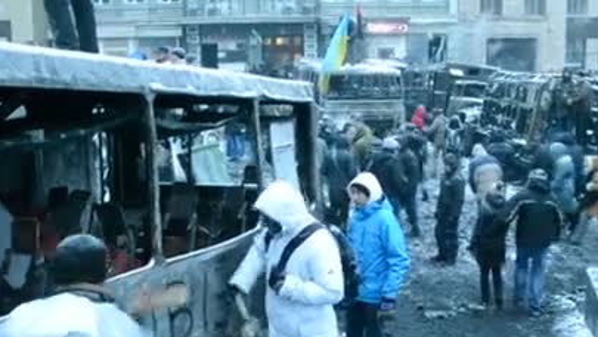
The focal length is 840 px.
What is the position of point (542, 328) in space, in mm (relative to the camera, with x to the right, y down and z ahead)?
(2489, 1639, 8420)

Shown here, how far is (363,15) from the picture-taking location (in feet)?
139

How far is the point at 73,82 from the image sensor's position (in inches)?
148

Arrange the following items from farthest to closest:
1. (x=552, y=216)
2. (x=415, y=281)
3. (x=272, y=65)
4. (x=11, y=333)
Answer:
(x=272, y=65) > (x=415, y=281) > (x=552, y=216) > (x=11, y=333)

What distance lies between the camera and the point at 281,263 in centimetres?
506

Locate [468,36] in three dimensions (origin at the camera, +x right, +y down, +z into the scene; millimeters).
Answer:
(9126, -7111, 44559)

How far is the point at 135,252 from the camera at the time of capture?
17.7 feet

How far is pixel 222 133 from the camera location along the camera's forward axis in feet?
40.1

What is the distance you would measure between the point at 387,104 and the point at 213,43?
21785mm

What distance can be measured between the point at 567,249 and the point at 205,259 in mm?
8247

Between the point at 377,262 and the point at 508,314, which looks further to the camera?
the point at 508,314

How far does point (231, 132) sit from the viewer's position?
10292mm

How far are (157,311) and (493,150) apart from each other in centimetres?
1239

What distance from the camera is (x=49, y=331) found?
9.24ft

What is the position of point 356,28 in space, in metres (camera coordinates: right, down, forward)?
(2.03, -4.91, 29.38)

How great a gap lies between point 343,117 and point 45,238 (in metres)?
16.8

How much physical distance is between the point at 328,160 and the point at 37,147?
681 cm

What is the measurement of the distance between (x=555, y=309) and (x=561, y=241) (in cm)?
368

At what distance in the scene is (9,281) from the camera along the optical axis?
15.8ft

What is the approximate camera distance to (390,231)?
620cm

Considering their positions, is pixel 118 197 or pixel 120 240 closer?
pixel 120 240

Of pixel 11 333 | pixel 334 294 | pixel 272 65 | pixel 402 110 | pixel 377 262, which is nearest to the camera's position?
pixel 11 333

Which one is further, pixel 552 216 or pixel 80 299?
pixel 552 216
